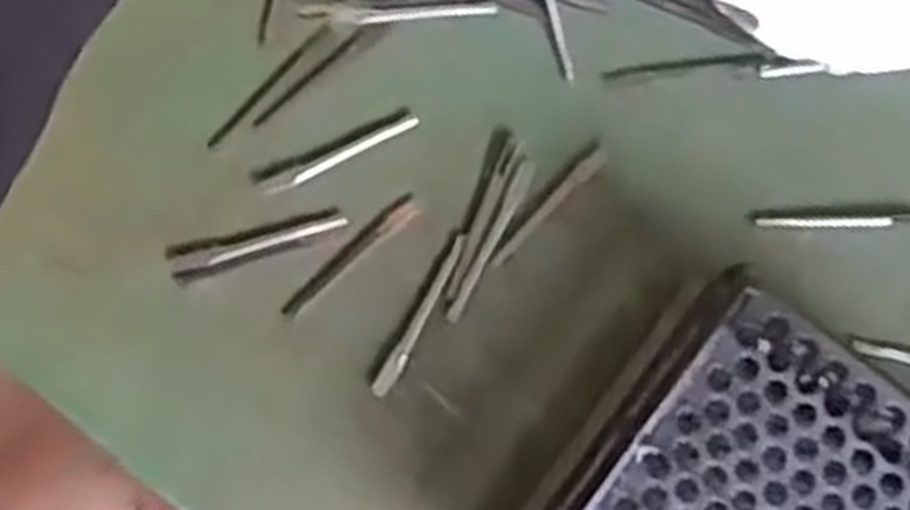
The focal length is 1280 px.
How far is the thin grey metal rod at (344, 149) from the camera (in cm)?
50.5
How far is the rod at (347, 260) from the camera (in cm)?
49.0
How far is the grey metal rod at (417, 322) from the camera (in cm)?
48.3
